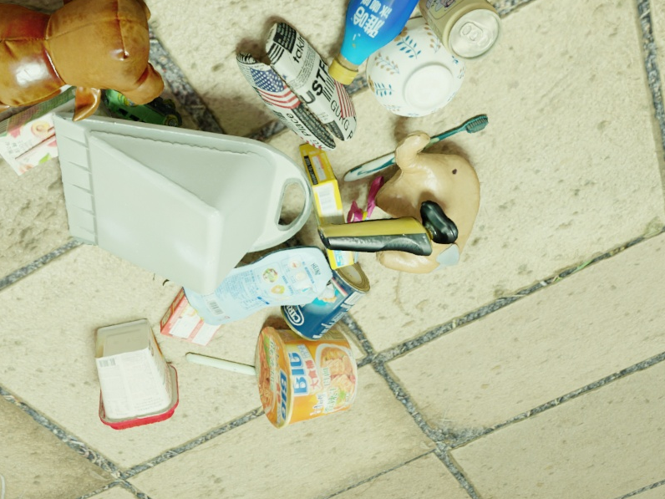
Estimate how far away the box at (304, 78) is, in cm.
86.3
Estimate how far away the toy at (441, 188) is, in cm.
97.4
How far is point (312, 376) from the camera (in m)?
1.078
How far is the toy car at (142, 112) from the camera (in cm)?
84.7
